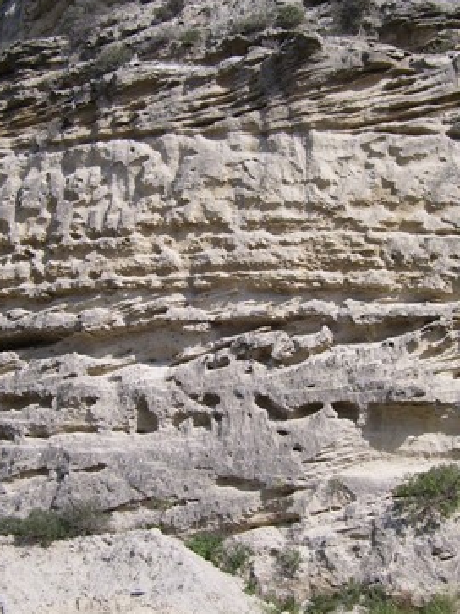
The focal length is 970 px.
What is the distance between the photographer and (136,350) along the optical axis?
10.3m

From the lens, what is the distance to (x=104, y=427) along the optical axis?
9.80 m

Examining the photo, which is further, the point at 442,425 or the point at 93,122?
the point at 93,122

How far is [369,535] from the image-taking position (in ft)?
29.0

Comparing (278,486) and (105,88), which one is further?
(105,88)

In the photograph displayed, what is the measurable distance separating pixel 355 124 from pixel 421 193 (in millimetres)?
1116

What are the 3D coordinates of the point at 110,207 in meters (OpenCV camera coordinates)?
(-1.32, -1.11, 10.81)

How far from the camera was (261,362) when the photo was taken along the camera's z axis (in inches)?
386

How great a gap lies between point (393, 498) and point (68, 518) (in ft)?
9.99

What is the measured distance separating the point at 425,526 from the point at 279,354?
2.20 m

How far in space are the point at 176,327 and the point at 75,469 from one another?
5.84 ft

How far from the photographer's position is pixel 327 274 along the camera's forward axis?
1005 cm

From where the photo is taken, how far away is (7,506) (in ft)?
31.2

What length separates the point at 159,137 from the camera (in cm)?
1102

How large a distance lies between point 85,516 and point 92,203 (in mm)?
3582

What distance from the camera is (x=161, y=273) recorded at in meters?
10.4

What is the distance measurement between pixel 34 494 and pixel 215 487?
1.77m

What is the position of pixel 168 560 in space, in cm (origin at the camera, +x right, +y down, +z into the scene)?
(-53, 219, 844)

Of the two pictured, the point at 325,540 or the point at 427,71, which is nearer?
the point at 325,540

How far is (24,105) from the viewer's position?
12.1 meters

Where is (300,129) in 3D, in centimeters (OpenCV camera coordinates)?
(78, -197, 1071)
